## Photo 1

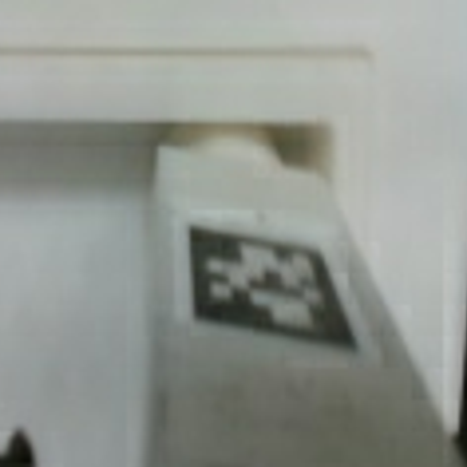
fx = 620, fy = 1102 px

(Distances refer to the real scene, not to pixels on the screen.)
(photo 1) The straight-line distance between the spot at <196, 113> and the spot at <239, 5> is 0.5 inches.
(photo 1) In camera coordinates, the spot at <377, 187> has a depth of 4.8 inches.
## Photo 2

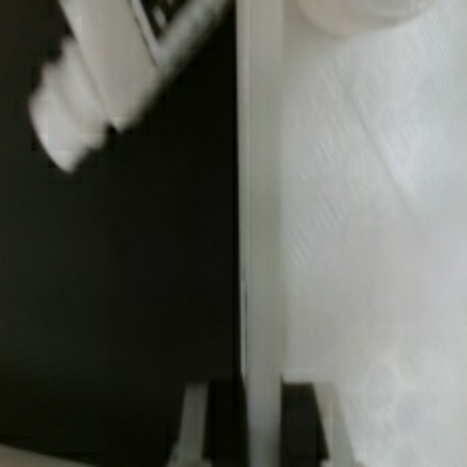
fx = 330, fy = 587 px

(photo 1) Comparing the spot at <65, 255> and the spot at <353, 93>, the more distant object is the spot at <65, 255>.
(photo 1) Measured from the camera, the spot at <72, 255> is 5.6 inches away.
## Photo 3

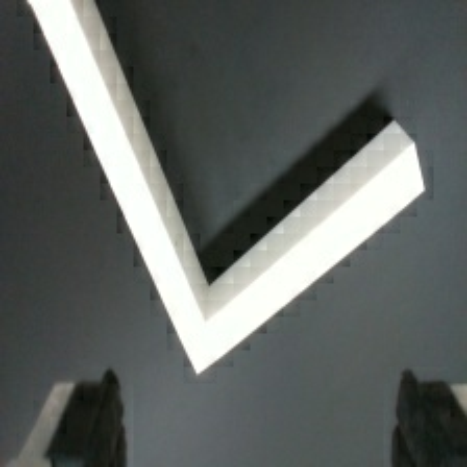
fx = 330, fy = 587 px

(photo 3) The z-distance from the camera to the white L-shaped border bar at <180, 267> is 9.0 inches.
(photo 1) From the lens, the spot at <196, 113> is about 4.5 inches away.
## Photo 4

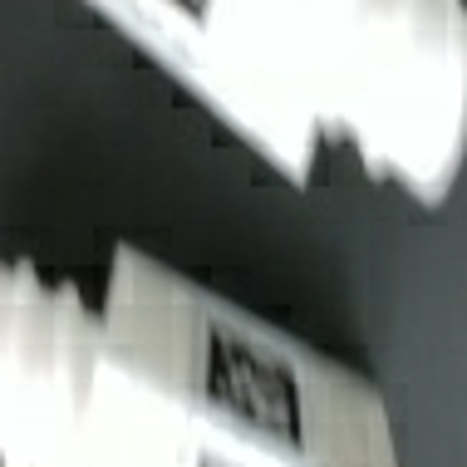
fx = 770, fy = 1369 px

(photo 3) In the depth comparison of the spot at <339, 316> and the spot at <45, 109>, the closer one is the spot at <45, 109>.
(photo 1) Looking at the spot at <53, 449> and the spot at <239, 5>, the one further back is the spot at <53, 449>.
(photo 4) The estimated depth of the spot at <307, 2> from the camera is 5.6 inches.
